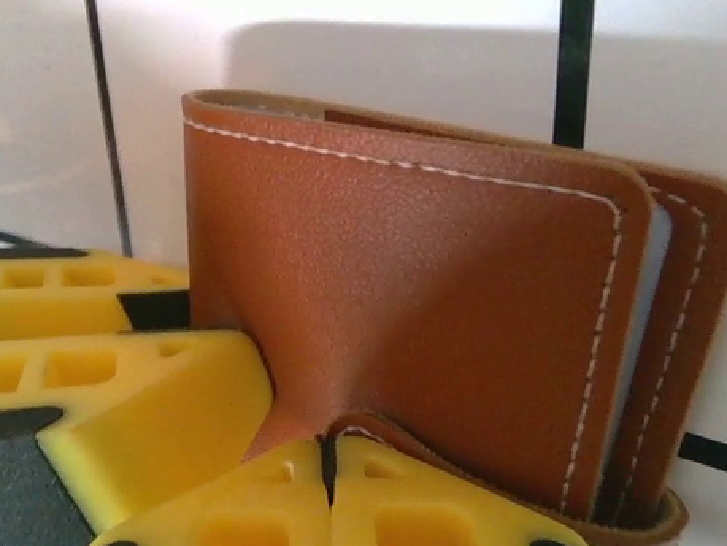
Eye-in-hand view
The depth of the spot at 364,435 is 0.094m.
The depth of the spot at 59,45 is 0.136m.
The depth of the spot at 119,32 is 0.122m.
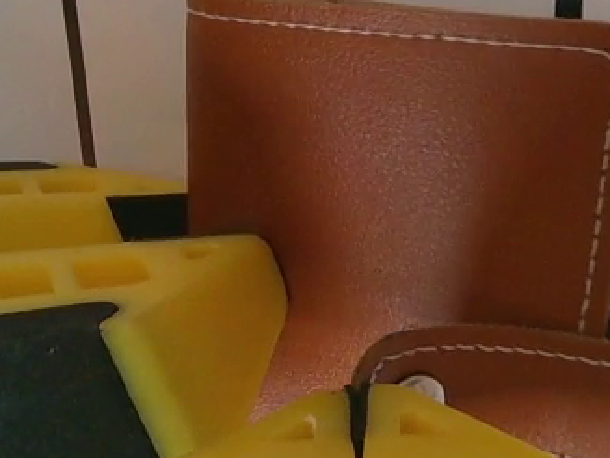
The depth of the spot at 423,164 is 0.104m.
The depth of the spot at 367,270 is 0.114m.
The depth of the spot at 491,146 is 0.097m.
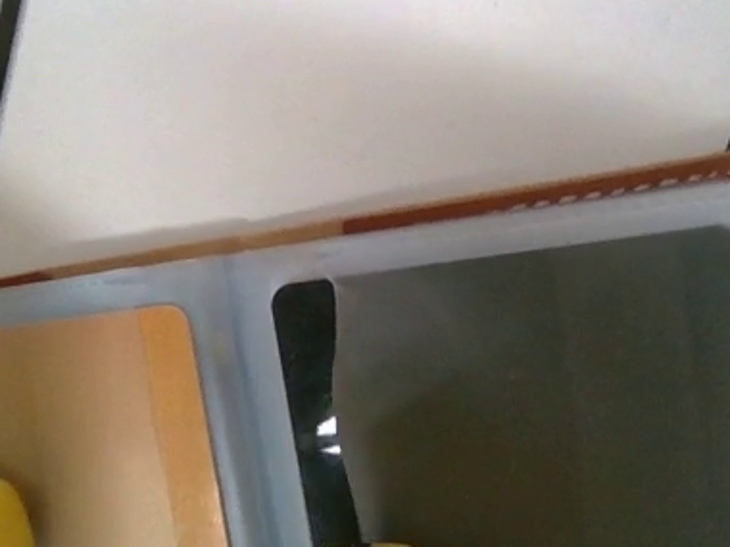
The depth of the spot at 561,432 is 0.093m.
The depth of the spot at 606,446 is 0.092m.
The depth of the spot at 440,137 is 0.101m.
